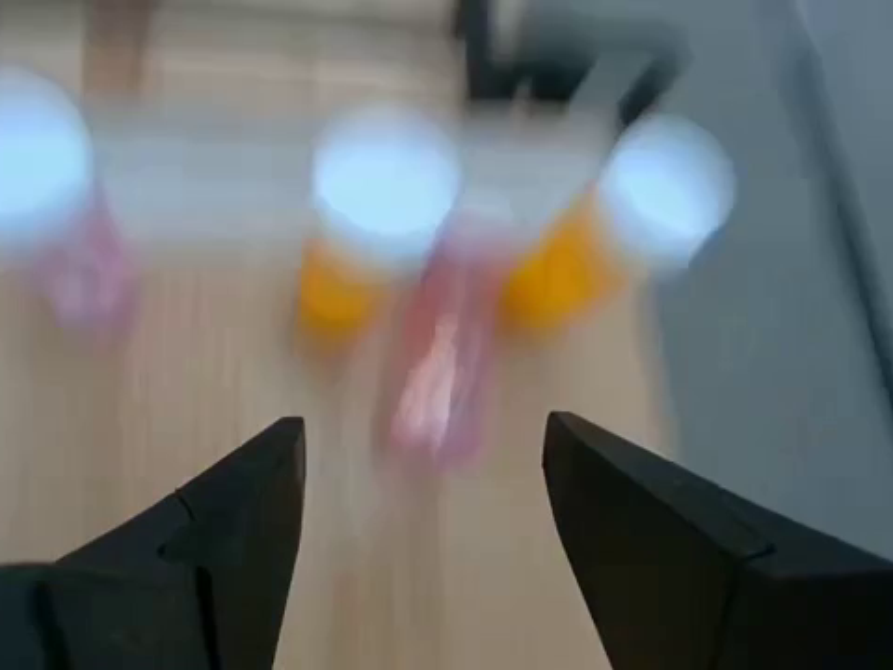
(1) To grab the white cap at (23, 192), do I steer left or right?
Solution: Left
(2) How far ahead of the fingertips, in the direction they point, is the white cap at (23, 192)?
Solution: 4.5 cm
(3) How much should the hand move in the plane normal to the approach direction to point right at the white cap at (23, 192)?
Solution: 9.0 cm left; 3.8 cm up
